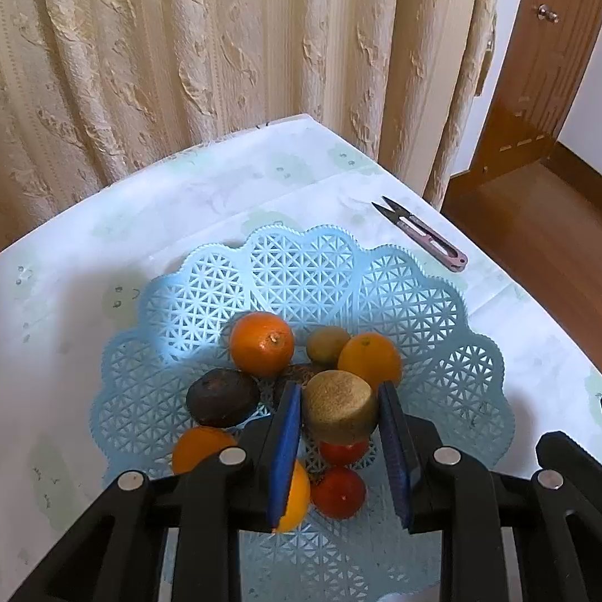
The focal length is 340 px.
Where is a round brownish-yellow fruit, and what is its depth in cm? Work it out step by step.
Position in the image: (338, 399)
Edge pixels: (340, 371), (340, 444)
Apparent span = 444 − 371 = 73 px
Physical span ≈ 2.6 cm
Depth = focal length × physical span / apparent span = 340 × 2.6 / 73 = 12.1 cm
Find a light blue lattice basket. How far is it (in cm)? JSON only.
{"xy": [325, 573], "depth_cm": 12.3}
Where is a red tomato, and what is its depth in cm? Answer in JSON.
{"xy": [338, 495], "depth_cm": 15.3}
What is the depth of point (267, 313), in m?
0.20
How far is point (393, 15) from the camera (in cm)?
46.9
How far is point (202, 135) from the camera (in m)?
0.47
